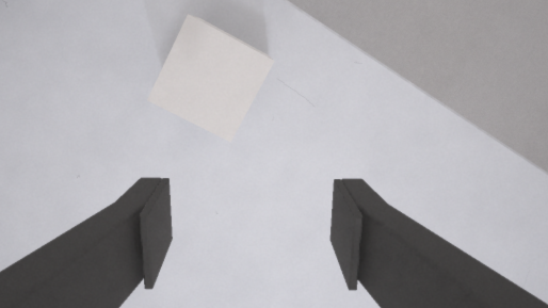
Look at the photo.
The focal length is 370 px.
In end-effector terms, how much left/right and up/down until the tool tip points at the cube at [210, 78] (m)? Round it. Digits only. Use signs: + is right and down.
-0.03, -0.03
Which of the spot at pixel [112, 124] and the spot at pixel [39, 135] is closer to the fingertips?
spot at pixel [112, 124]
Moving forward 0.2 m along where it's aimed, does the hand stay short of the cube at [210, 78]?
No.
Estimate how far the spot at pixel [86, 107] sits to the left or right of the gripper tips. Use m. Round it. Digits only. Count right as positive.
-0.13
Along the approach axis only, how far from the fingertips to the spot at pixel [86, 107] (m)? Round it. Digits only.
0.18
